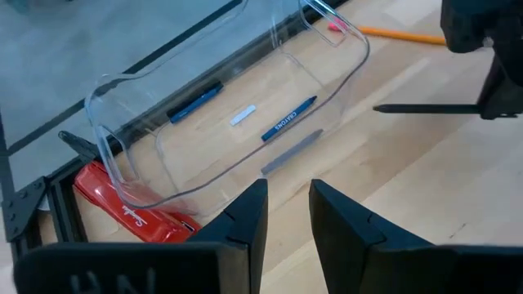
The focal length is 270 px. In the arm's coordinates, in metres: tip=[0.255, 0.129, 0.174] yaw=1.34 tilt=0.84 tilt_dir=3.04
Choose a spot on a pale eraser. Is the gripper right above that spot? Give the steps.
Pale eraser: at (251, 107)
Where the gripper would land: (300, 249)
Gap right in the picture ≈ -0.055 m
Gap up in the picture ≈ 0.181 m
Picture right, in the arm's axes = (cos(yaw), sin(yaw)) = (cos(1.34), sin(1.34)) = (0.229, 0.973)
Picture up, in the arm's axes = (-sin(yaw), cos(yaw)) = (-0.973, 0.229)
Move = gap right * picture right + gap up * picture up = -0.055 * (0.229, 0.973) + 0.181 * (-0.973, 0.229) = (-0.189, -0.012) m
Goal = tip + move = (0.255, 0.129) + (-0.189, -0.012) = (0.066, 0.117) m
Length of the move = sqrt((-0.189)^2 + (-0.012)^2) = 0.189 m
Lined up (within 0.02 m)? 0.189 >= 0.02, so no
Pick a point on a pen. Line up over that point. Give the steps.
Pen: at (211, 93)
Where the gripper would land: (300, 249)
Gap right in the picture ≈ -0.112 m
Gap up in the picture ≈ 0.208 m
Picture right, in the arm's axes = (cos(yaw), sin(yaw)) = (cos(1.34), sin(1.34)) = (0.229, 0.973)
Picture up, in the arm's axes = (-sin(yaw), cos(yaw)) = (-0.973, 0.229)
Move = gap right * picture right + gap up * picture up = -0.112 * (0.229, 0.973) + 0.208 * (-0.973, 0.229) = (-0.228, -0.061) m
Goal = tip + move = (0.255, 0.129) + (-0.228, -0.061) = (0.027, 0.068) m
Length of the move = sqrt((-0.228)^2 + (-0.061)^2) = 0.236 m
Already lined up (within 0.02 m)? 0.236 >= 0.02, so no
